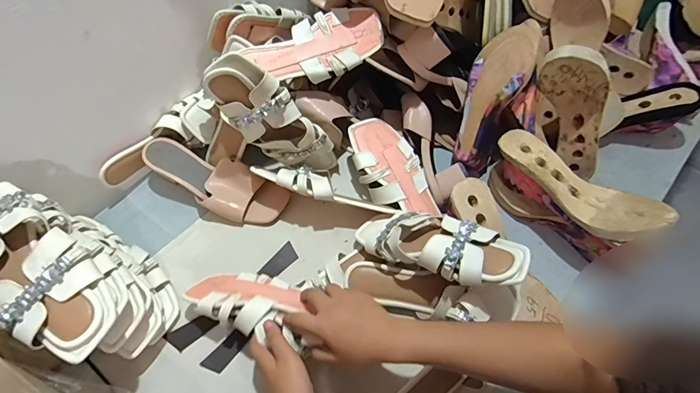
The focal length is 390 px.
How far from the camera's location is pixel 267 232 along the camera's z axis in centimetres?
62.3

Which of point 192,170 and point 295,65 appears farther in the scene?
point 192,170

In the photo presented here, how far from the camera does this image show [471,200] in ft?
1.84

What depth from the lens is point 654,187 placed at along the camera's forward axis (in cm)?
64.6

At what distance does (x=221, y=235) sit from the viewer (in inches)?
24.66

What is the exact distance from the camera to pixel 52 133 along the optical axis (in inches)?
20.36

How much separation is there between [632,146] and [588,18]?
0.26m

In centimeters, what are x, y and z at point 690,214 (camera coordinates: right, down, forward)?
(120.4, 6.4, 137.4)

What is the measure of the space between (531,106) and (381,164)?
24.5 cm

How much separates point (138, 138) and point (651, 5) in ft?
3.31

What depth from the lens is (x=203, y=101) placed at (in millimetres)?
586

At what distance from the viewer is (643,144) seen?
0.69 m

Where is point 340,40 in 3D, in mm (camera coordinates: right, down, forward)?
(-13, -232, 579)

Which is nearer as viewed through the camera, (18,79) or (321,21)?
(18,79)

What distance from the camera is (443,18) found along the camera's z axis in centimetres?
62.3

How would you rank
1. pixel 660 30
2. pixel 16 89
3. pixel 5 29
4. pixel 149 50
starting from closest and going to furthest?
pixel 5 29 → pixel 16 89 → pixel 149 50 → pixel 660 30

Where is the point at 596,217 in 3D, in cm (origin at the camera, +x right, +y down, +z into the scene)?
(33.7, 2.9, 53.1)

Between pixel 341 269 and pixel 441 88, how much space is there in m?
0.34

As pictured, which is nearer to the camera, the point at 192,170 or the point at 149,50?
the point at 149,50

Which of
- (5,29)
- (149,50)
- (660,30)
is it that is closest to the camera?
(5,29)

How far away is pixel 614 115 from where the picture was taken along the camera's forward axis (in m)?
0.69

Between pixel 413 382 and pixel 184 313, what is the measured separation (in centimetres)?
33.7

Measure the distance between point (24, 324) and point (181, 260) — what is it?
8.66 inches
